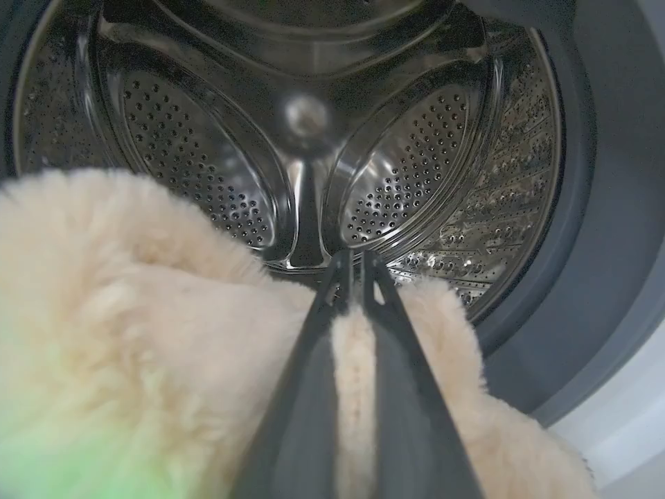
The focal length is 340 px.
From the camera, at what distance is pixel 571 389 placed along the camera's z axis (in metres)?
0.175

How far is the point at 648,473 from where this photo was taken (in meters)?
0.196

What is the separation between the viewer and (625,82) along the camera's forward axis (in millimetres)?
113

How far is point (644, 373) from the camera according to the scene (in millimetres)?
170

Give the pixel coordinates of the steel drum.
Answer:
(410, 160)

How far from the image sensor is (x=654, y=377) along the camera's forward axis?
17.2 cm

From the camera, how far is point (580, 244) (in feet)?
0.579

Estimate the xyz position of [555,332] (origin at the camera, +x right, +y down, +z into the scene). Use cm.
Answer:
(13.5, 5.1, 19.3)

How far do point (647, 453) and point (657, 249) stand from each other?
0.532 ft

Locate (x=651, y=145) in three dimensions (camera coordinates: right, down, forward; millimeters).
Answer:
(124, -41, 116)

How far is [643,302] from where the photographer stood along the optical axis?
0.467 ft

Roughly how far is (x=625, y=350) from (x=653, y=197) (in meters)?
0.078

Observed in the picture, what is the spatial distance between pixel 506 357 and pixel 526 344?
0.059 ft

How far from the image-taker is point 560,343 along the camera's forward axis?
189mm
